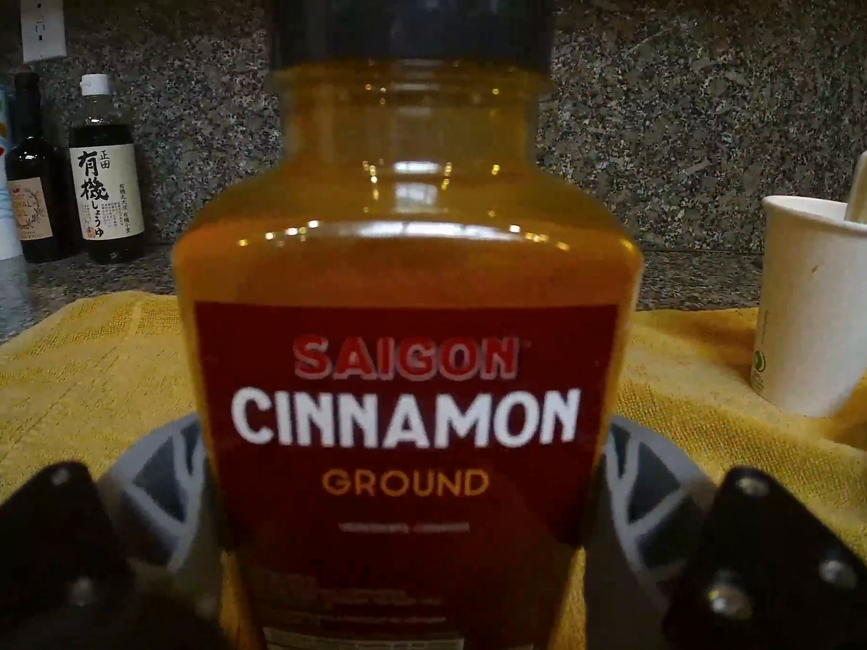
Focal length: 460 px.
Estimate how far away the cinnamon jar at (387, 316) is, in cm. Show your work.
True size ≈ 7.3 cm
Opposite edges: (188, 352), (641, 271)
Apparent size = sqrt((641 - 188)^2 + (352 - 271)^2) = 460 px
Distance from the camera = focal length * true size / apparent size = 460 * 7.3 / 460 = 7.3 cm
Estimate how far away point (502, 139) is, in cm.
7.6
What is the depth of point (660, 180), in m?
0.531
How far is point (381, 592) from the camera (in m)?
0.082
